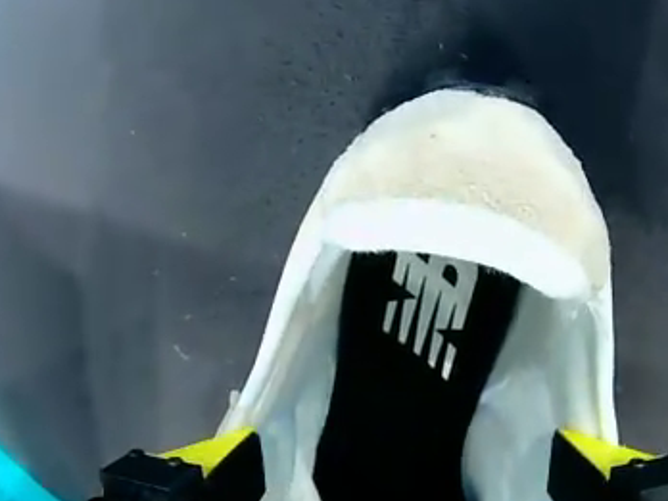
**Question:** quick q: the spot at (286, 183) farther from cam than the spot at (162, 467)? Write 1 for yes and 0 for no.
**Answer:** 1

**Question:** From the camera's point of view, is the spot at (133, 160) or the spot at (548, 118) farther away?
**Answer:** The spot at (133, 160)

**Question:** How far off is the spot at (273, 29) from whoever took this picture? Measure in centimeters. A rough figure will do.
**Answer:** 17 cm

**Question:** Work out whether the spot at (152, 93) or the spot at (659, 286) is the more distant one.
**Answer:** The spot at (152, 93)

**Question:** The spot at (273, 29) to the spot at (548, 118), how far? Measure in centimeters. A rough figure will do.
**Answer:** 13 cm

